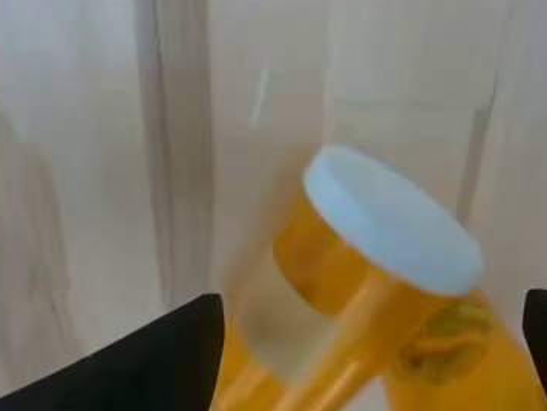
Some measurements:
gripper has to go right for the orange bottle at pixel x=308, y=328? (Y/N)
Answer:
N.
